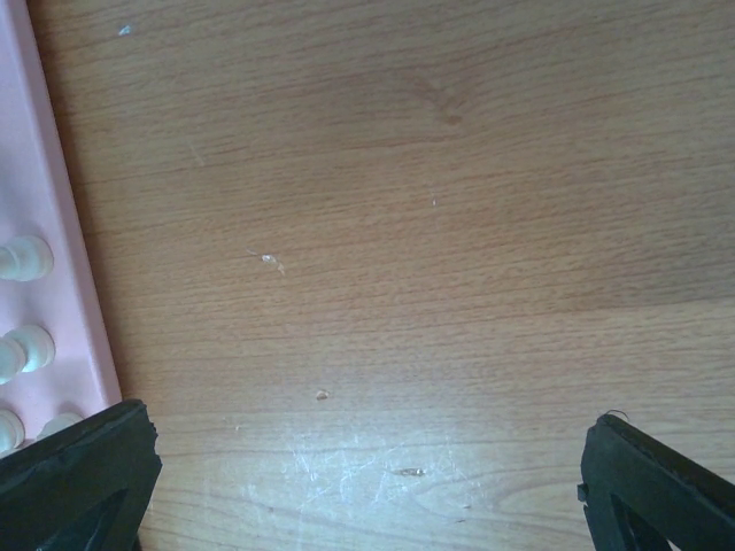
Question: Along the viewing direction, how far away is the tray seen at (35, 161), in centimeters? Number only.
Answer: 15.4

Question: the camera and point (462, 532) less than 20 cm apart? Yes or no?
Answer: yes

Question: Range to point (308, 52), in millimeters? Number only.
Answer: 126

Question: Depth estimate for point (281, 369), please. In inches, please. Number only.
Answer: 5.9

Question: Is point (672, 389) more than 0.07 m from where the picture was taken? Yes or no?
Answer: yes

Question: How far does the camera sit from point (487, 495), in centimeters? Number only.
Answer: 14.1

